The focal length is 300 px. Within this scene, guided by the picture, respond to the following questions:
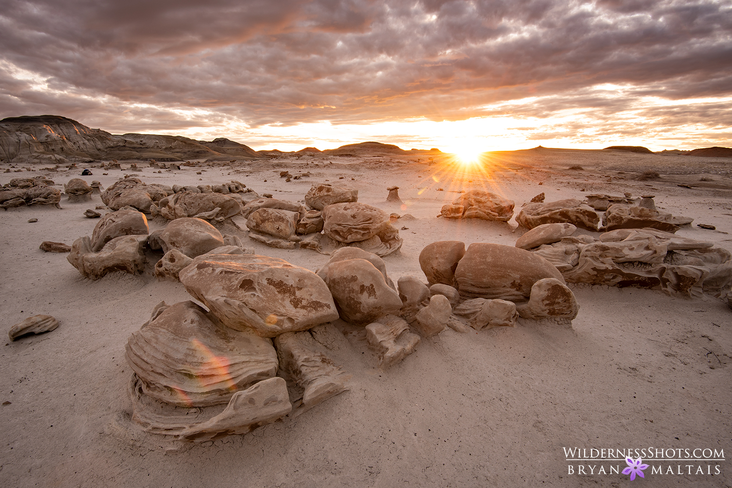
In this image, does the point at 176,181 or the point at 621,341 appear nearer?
the point at 621,341

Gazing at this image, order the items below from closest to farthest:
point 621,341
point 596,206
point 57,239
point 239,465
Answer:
point 239,465
point 621,341
point 57,239
point 596,206

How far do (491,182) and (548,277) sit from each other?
48.7 feet

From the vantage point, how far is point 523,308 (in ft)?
11.3

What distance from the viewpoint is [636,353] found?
3.19 m

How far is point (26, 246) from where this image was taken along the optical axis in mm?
5898

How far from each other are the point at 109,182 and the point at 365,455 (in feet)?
64.7

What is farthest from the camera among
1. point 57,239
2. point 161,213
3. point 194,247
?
point 161,213

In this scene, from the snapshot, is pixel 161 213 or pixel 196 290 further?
pixel 161 213

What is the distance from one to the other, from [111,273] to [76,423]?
9.99ft

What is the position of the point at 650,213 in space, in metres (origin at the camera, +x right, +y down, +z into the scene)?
(6.33, -0.67, 6.78)

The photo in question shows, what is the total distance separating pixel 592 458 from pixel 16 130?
2020 inches

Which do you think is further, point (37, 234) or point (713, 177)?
point (713, 177)

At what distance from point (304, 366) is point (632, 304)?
4.41 meters

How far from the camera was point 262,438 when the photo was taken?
2174mm

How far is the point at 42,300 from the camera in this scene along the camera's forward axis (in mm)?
4066

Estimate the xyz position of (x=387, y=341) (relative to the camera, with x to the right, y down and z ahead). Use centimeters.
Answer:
(20, 91, 285)

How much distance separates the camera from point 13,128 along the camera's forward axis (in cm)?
3288

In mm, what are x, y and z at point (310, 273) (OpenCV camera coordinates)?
(-525, 282, 2893)

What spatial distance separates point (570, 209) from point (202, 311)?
8.07m

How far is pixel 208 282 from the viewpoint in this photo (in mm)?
2600

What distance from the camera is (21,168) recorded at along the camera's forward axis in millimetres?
21422

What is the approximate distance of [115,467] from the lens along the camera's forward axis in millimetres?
1997
